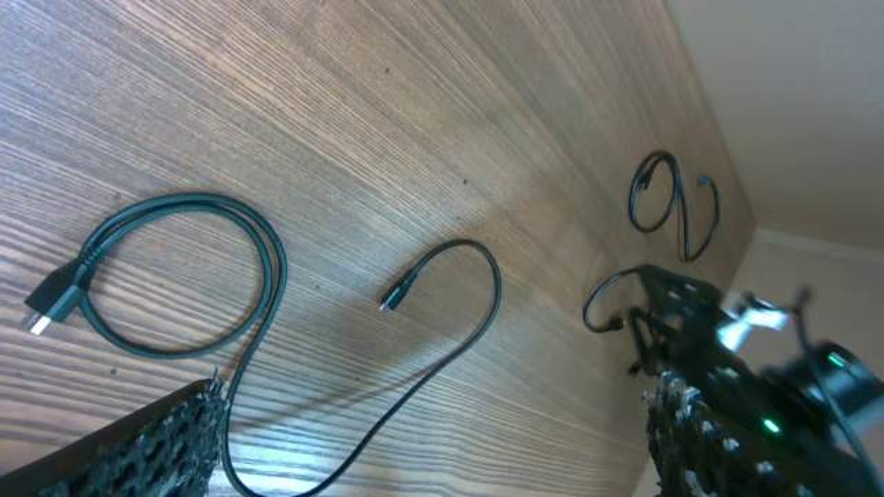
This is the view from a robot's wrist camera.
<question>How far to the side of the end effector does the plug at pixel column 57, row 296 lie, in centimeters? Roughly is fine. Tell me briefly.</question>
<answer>Best guess: 20 cm to the left.</answer>
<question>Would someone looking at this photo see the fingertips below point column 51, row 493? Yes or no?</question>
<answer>No.</answer>
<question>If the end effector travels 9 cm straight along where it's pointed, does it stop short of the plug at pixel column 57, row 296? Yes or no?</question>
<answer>Yes.</answer>
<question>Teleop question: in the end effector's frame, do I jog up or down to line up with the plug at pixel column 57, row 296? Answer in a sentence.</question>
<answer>Shift down.</answer>
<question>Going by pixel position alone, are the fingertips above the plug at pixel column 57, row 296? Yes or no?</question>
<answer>No.</answer>
